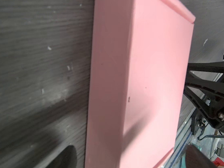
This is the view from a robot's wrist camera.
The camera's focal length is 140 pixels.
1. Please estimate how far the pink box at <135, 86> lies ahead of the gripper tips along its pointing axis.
Approximately 1.8 centimeters.
